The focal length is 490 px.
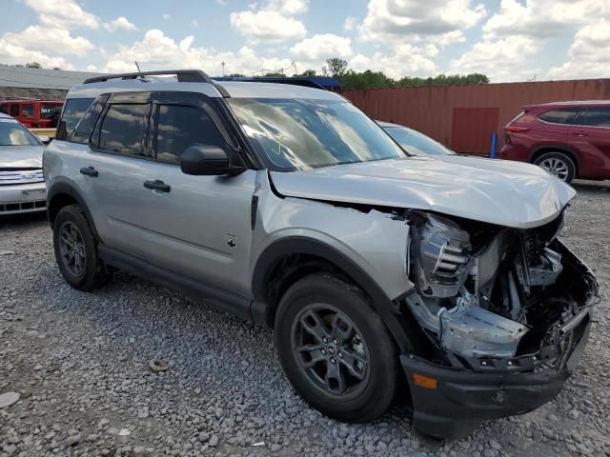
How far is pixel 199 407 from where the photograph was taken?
9.27ft

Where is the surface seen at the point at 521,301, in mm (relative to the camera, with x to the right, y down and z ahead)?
(1180, 397, 2650)

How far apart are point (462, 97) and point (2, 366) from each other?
16.1m

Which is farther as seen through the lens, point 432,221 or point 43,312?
point 43,312

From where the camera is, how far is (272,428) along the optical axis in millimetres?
2637

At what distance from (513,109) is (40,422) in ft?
53.0

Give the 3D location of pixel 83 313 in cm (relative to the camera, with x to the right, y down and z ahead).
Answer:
(-188, 72, 413)

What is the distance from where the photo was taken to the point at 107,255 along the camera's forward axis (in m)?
4.12

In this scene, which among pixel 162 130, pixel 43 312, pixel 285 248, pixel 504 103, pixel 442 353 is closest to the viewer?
pixel 442 353

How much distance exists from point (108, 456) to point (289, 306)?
3.85 ft

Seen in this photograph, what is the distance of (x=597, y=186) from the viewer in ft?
35.7

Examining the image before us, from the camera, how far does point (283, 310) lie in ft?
8.93

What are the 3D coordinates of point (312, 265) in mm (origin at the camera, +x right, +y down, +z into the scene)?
(39, 198, 2631)

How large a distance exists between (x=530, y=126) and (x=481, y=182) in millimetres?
8658

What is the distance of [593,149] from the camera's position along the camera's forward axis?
9.44 metres

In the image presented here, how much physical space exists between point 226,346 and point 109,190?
1565 mm

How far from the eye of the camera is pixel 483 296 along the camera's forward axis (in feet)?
7.96

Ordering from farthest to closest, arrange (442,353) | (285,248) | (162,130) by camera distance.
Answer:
(162,130), (285,248), (442,353)

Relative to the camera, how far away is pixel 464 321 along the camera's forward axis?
2197 mm

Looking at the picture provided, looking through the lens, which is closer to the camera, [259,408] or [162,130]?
[259,408]

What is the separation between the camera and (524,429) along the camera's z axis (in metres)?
2.60

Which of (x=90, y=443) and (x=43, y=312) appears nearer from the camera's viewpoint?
(x=90, y=443)

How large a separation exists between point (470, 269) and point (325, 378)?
97cm
